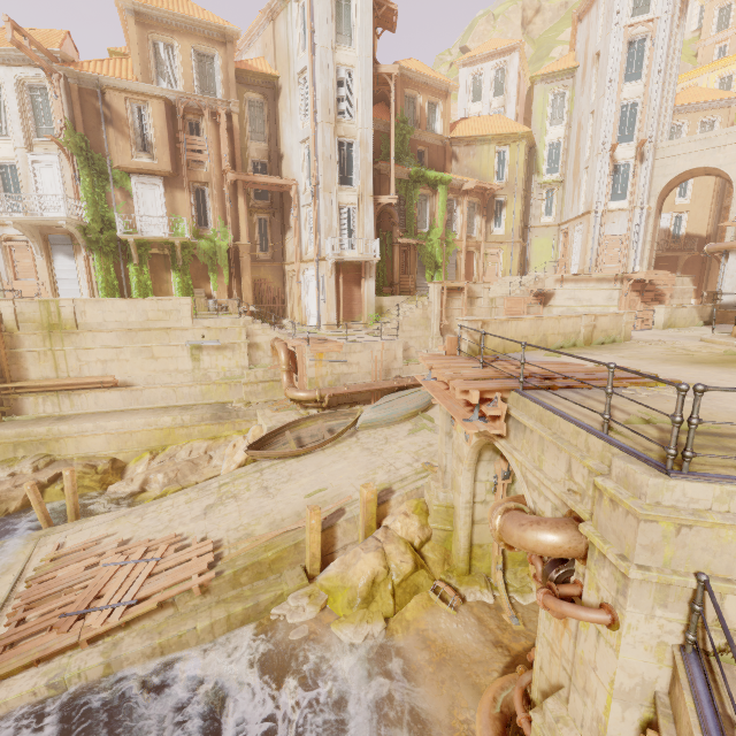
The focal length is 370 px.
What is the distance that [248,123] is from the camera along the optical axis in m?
25.4

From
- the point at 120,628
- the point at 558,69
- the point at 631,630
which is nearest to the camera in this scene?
the point at 631,630

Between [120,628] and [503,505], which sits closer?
[503,505]

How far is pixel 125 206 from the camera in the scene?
21781 millimetres

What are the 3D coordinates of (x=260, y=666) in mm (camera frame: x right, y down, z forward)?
(-2655, 7368, 9086)

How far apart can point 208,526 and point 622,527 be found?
12.2 m

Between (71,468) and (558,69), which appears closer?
(71,468)

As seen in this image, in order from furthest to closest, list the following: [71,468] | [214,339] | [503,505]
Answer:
[214,339]
[71,468]
[503,505]

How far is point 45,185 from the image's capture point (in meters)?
20.5

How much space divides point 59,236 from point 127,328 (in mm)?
8198

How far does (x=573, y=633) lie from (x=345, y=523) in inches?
285

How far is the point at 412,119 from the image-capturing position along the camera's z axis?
29672 mm

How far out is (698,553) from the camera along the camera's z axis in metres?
3.85

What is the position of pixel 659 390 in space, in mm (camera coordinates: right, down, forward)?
(5793, 446, 7312)

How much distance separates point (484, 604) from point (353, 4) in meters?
30.3

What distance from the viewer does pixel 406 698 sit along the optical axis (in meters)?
8.05

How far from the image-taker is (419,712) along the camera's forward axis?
7754 millimetres

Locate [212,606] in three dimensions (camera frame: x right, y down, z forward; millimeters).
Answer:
(-4178, 6398, 9867)

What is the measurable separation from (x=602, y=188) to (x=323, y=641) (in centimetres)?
3226

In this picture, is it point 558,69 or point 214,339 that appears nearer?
point 214,339

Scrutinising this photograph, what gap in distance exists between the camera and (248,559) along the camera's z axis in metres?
10.6

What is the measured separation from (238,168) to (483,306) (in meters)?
18.7

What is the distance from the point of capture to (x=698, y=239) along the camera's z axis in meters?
33.2
